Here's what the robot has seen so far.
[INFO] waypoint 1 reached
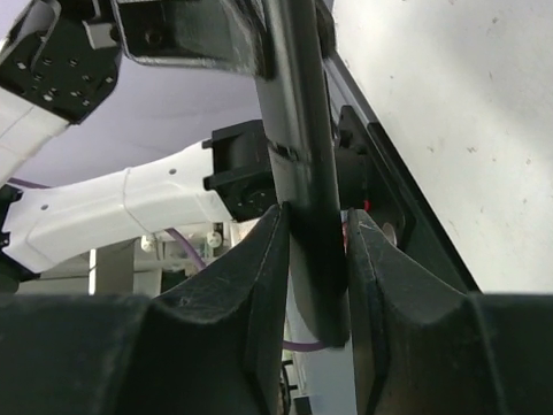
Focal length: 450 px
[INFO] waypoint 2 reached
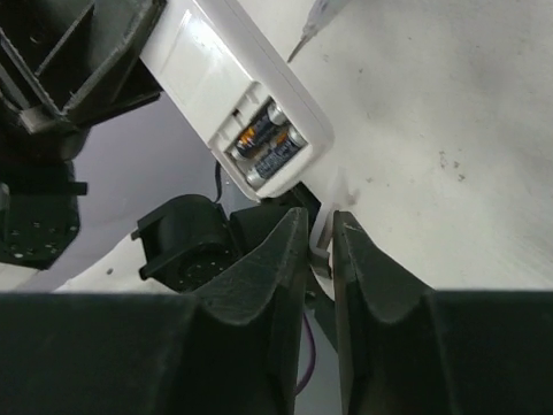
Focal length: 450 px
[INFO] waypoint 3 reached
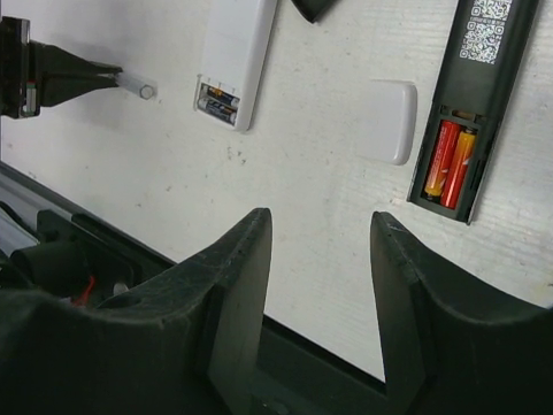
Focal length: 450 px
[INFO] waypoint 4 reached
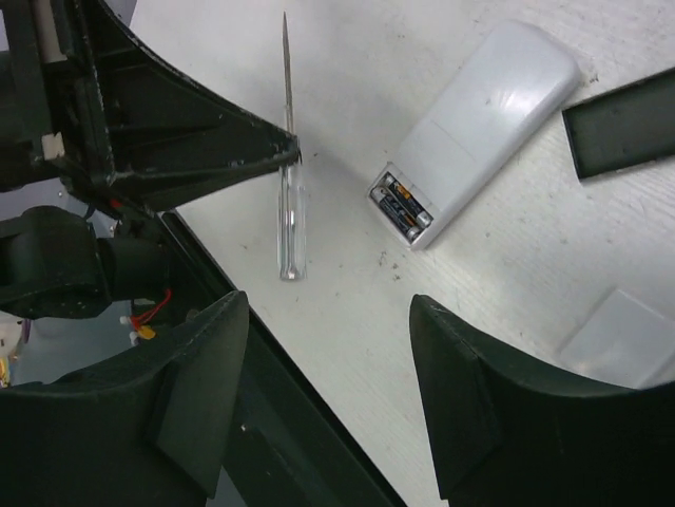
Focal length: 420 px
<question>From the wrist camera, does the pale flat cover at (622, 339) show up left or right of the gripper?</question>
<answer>Right</answer>
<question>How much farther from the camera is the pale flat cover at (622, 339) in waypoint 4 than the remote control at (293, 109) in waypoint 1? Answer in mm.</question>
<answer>75 mm</answer>
